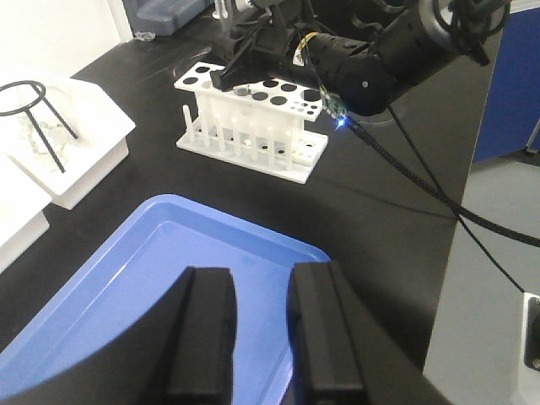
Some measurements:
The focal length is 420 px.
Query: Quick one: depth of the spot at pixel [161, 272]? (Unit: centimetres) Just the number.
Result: 49.1
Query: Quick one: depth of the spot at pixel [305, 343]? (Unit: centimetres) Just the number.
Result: 8.5
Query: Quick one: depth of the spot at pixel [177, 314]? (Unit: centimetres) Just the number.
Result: 9.0
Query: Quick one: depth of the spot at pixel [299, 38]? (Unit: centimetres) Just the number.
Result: 42.8
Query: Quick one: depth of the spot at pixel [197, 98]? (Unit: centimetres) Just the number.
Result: 60.6
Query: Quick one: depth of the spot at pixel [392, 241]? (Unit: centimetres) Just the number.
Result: 50.6
